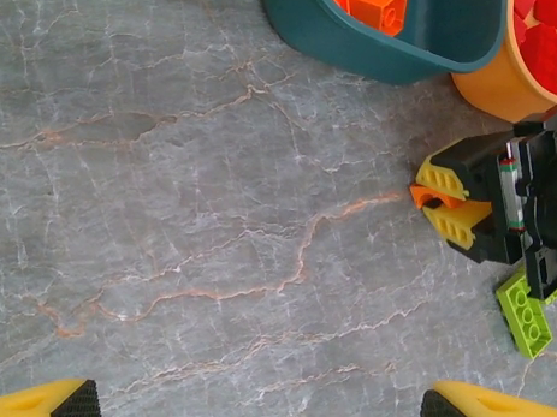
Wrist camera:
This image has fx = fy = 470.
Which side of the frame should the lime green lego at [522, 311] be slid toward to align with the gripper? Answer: left
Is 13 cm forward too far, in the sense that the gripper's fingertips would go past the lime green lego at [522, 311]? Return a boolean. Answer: false
